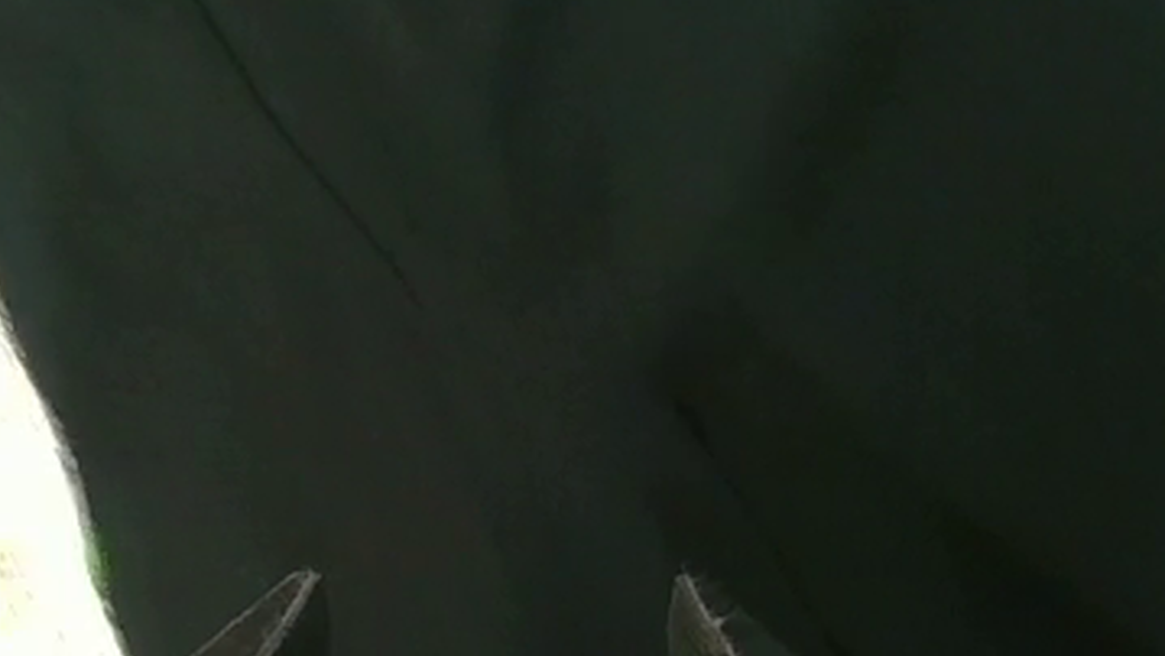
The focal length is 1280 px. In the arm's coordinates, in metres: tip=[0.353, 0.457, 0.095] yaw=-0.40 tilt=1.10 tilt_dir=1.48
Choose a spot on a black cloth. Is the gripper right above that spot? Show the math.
Black cloth: at (790, 121)
Where the gripper would land: (709, 605)
Error right in the picture: about 0.018 m
Error up in the picture: about 0.076 m
Picture right, in the arm's axes = (cos(yaw), sin(yaw)) = (cos(-0.40), sin(-0.40)) = (0.921, -0.389)
Picture up, in the arm's axes = (-sin(yaw), cos(yaw)) = (0.389, 0.921)
Move = error right * picture right + error up * picture up = 0.018 * (0.921, -0.389) + 0.076 * (0.389, 0.921) = (0.046, 0.063) m
New position = tip + move = (0.353, 0.457) + (0.046, 0.063) = (0.399, 0.520) m
Length of the move = sqrt(0.046^2 + 0.063^2) = 0.078 m
Lined up (within 0.02 m)? 0.078 >= 0.02, so no
